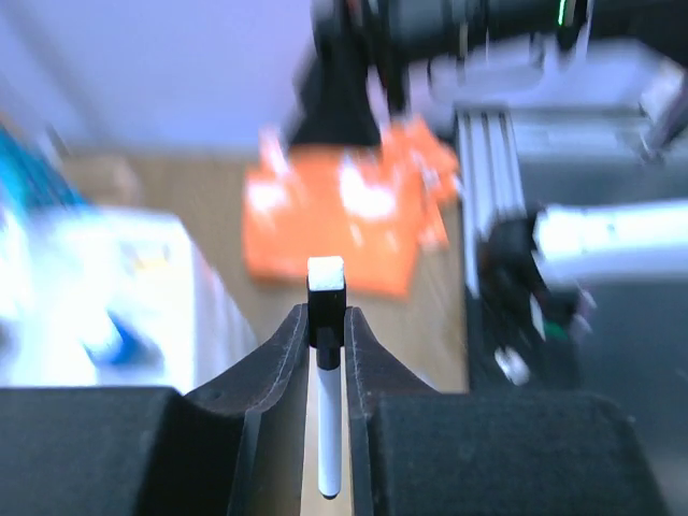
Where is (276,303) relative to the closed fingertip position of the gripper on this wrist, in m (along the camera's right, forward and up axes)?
(-0.088, 0.420, -0.036)

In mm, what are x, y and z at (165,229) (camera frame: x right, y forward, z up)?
(-155, 358, 29)

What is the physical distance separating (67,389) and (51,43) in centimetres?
82.9

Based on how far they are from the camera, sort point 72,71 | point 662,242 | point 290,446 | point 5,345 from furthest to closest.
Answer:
point 72,71, point 662,242, point 5,345, point 290,446

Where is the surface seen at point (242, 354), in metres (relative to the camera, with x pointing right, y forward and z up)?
(-0.120, 0.481, -0.104)

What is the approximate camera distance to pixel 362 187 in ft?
2.018

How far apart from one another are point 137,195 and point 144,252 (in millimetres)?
352

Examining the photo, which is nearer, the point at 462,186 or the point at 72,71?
the point at 462,186

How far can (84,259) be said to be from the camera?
0.342 m

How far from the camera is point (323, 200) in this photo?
2.021ft

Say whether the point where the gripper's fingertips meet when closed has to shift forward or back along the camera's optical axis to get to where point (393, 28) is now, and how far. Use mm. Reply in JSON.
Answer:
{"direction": "forward", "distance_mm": 99}

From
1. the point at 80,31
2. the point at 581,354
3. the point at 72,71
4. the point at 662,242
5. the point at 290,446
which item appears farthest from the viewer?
the point at 72,71

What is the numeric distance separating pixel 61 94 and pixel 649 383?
986mm

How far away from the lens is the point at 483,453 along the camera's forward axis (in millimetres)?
31

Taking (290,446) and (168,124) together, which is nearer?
(290,446)

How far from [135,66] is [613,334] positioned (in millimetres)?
803

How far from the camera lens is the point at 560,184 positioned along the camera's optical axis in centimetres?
64.8

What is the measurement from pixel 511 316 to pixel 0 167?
0.591 metres

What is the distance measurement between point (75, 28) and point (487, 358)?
29.62 inches

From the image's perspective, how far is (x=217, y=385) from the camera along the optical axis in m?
0.080

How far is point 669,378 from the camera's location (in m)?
0.491

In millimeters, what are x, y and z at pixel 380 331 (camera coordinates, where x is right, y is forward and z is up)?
(43, 542, -88)

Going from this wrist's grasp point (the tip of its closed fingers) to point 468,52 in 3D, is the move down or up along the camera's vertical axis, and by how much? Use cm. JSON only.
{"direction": "up", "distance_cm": 14.9}

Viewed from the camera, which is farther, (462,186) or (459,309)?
(462,186)

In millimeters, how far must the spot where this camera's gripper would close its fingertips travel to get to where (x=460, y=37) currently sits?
198

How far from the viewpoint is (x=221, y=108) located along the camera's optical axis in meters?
0.740

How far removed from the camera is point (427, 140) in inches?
26.77
